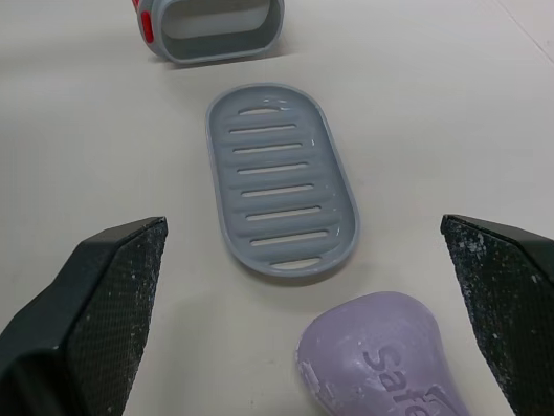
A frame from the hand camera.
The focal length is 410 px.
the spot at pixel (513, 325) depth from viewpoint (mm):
75
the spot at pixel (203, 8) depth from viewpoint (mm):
181
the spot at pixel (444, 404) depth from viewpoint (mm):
104
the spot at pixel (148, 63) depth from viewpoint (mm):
197
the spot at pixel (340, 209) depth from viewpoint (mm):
154
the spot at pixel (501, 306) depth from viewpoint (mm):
79
